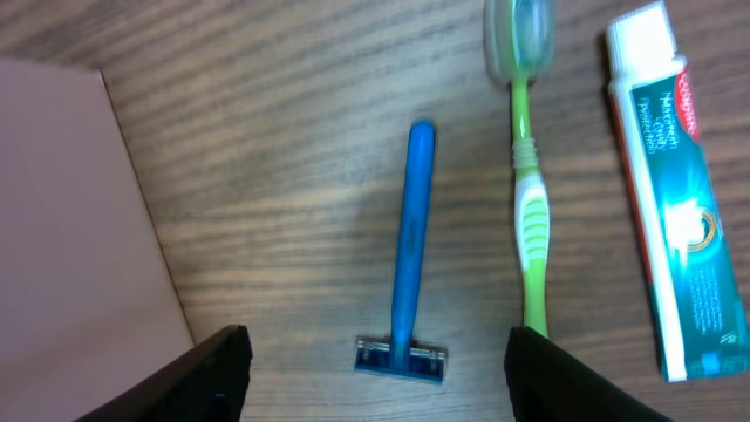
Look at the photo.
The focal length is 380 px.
1. To aim straight at the green toothbrush, how far up or down in the tool frame should the gripper travel?
7.5 centimeters up
2. To aim straight at the blue handle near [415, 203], how far up or down in the tool frame should the gripper travel?
1.0 centimeters up
3. the move, not forward, that aims the claw at the green Colgate toothpaste tube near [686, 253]?
11.3 centimeters to the right, 0.0 centimeters up
4. Relative to my fingertips, how far to the side is the blue handle?
1.7 centimeters to the right
5. tcp to the green Colgate toothpaste tube along the approach axis, how far
4.6 centimeters
